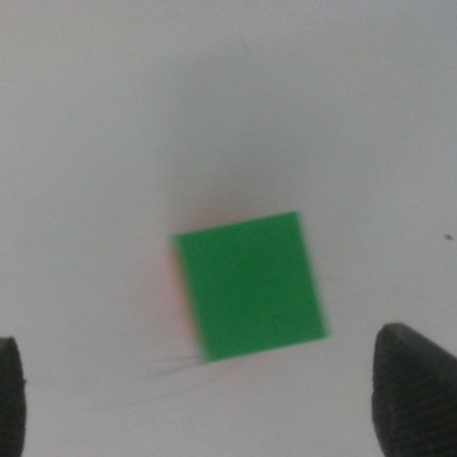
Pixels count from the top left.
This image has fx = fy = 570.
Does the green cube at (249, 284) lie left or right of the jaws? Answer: From what I can see, right.
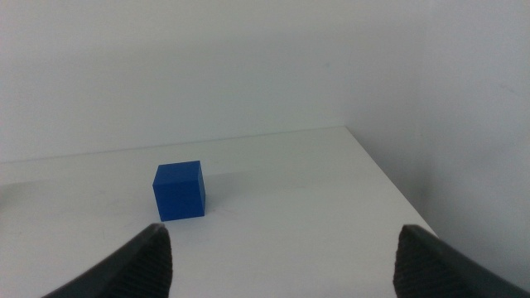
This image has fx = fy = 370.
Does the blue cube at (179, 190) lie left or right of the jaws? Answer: From what I can see, left.
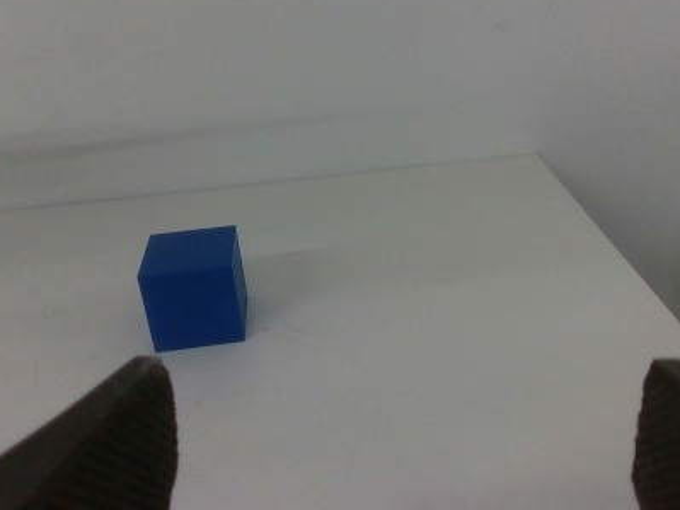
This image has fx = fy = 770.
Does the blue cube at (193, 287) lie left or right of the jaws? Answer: From what I can see, left.
